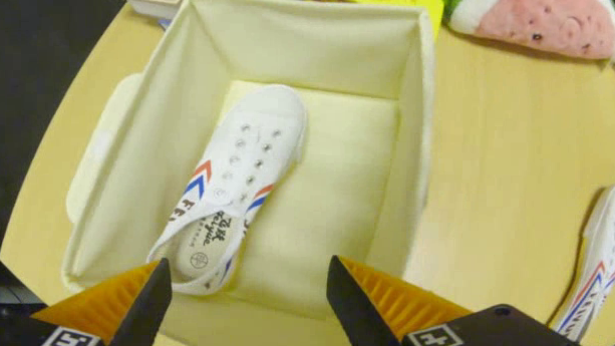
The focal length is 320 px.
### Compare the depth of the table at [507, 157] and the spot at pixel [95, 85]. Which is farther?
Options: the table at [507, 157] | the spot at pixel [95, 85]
the spot at pixel [95, 85]

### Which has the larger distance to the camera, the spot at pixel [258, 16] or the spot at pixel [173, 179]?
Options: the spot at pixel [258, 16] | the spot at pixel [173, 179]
the spot at pixel [173, 179]

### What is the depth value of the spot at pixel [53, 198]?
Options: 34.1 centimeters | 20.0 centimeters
34.1 centimeters

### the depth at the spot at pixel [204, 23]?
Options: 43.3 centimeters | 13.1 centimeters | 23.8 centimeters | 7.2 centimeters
23.8 centimeters

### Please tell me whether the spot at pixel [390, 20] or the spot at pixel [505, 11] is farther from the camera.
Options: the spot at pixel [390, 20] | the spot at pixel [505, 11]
the spot at pixel [505, 11]

